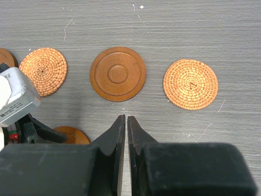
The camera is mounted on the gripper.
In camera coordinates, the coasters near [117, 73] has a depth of 31.0cm.
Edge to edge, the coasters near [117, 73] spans 10.8cm.
